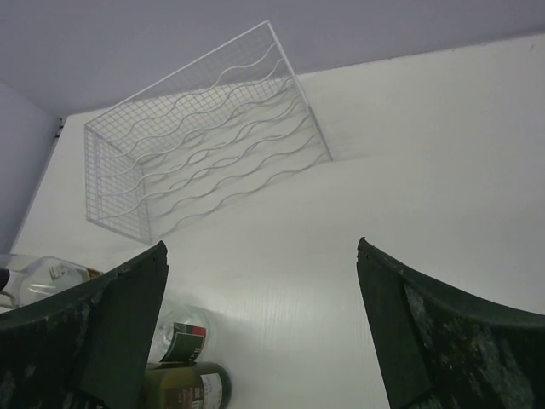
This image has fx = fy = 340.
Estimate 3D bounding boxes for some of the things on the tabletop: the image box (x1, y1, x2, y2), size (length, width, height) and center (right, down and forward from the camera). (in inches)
white wire rack: [84, 21, 332, 244]; [18.4, 15.2, 4.7]; [-7.3, -6.7, 25.5] in

